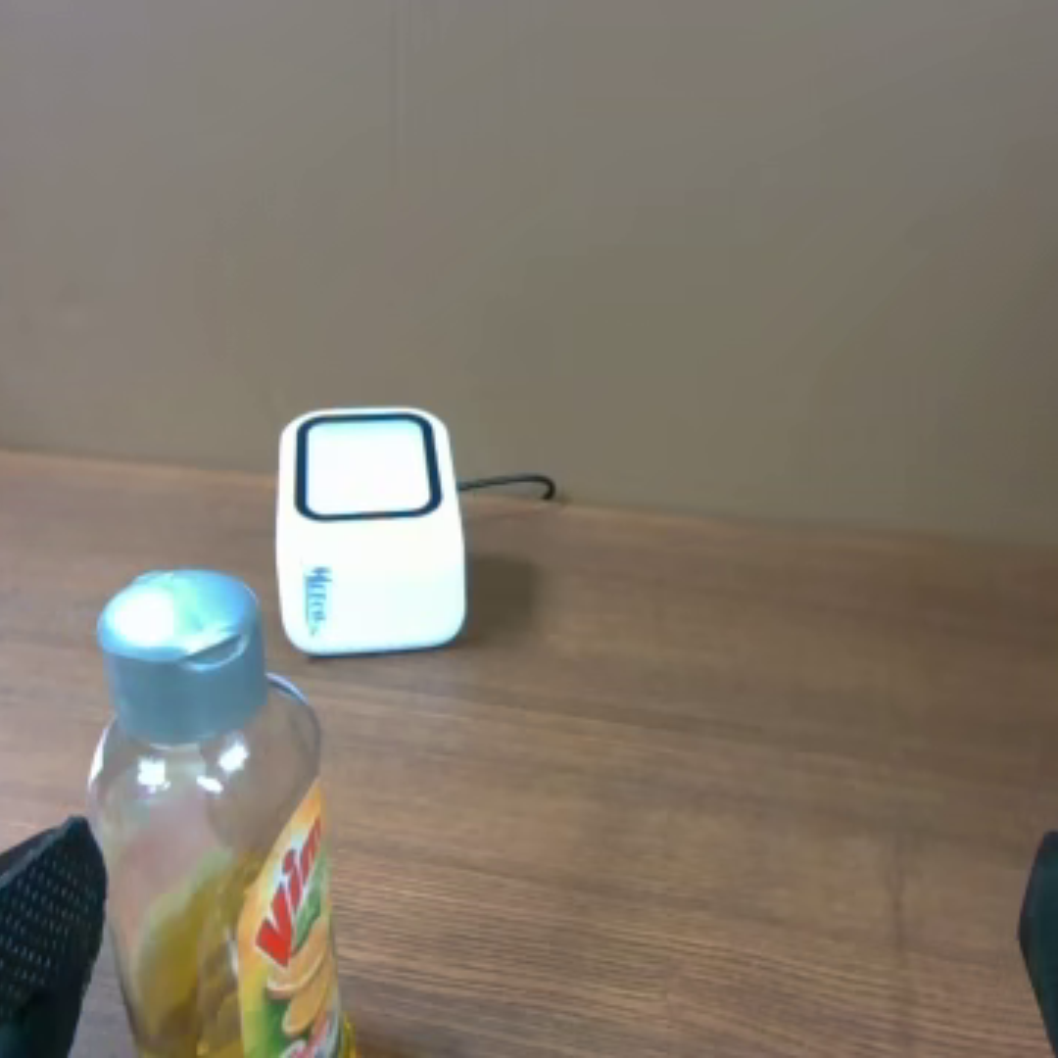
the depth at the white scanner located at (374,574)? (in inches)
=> 17.9 in.
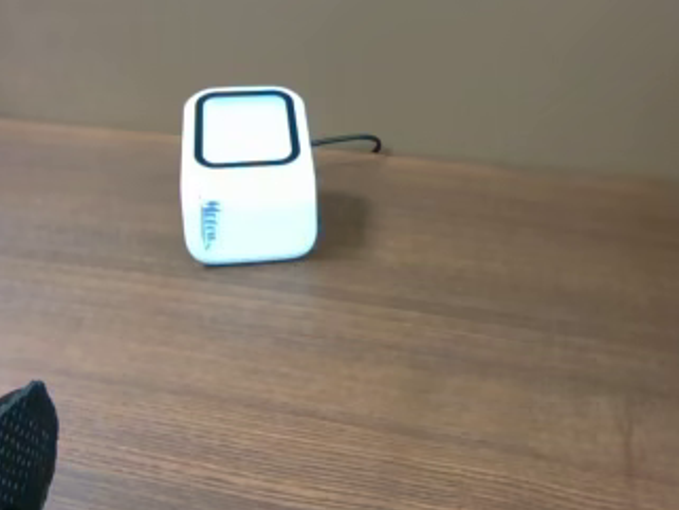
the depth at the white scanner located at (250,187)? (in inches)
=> 17.9 in.
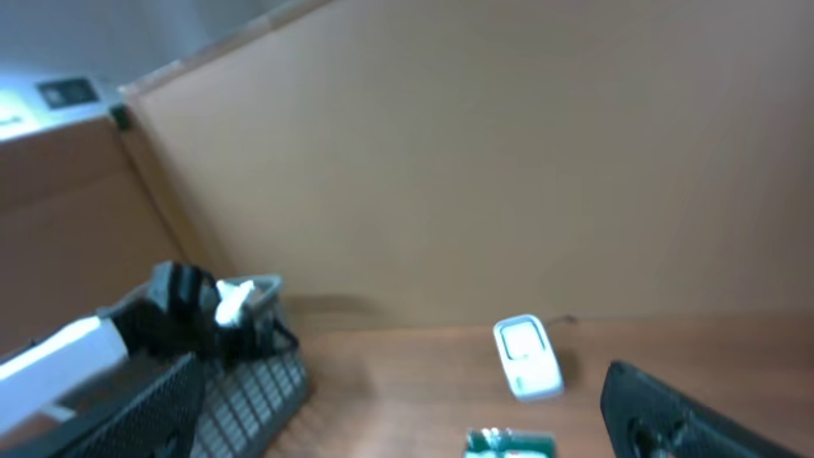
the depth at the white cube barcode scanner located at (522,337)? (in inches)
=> 30.5 in.
